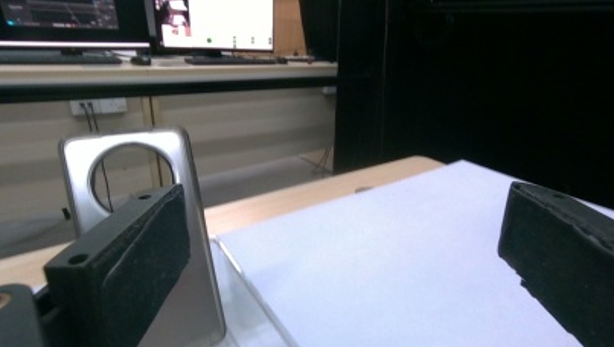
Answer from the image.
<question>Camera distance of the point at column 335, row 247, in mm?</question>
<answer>Along the camera's viewing axis, the point at column 335, row 247 is 375 millimetres out.</answer>
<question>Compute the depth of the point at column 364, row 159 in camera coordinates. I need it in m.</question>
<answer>From the viewpoint of this photo, the point at column 364, row 159 is 1.702 metres away.</answer>
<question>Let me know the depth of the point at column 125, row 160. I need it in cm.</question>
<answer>The depth of the point at column 125, row 160 is 133.8 centimetres.</answer>
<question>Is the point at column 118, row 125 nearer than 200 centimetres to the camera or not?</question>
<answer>yes</answer>
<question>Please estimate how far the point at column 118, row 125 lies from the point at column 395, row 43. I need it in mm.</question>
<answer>Straight-line distance, the point at column 118, row 125 to the point at column 395, row 43: 1219 millimetres.</answer>
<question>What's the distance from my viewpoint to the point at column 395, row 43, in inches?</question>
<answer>In camera coordinates, the point at column 395, row 43 has a depth of 58.4 inches.</answer>
